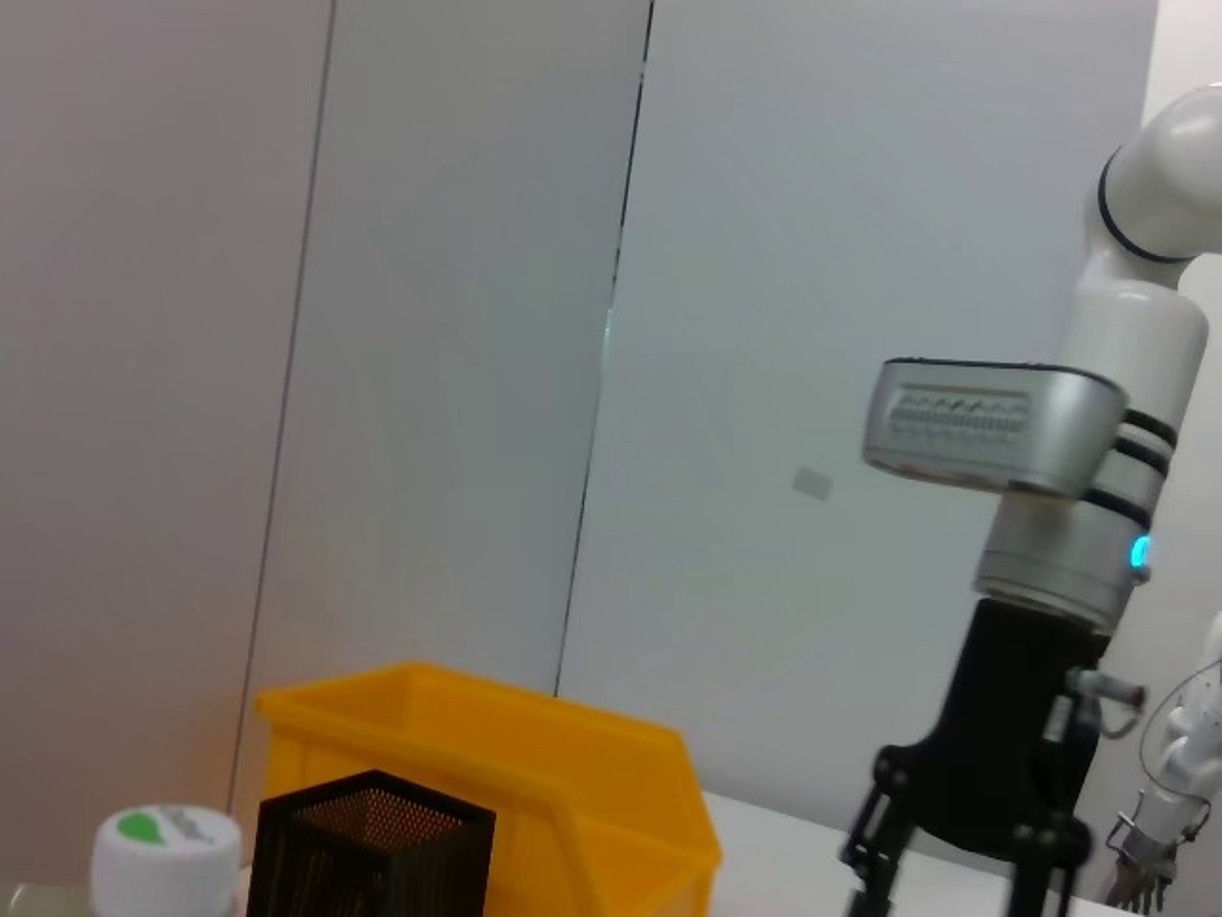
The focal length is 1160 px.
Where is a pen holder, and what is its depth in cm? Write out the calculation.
Pixel: (365, 849)
Edges: (256, 844), (491, 844)
Size in the image = 491 - 256 = 235 px
Actual size: about 9.7 cm
Depth = focal length * actual size / size in the image = 1160 * 9.7 / 235 = 47.9 cm
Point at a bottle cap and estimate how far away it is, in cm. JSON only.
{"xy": [168, 849], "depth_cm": 25.8}
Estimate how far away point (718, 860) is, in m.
0.628
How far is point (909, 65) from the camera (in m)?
0.919
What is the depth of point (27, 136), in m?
0.478
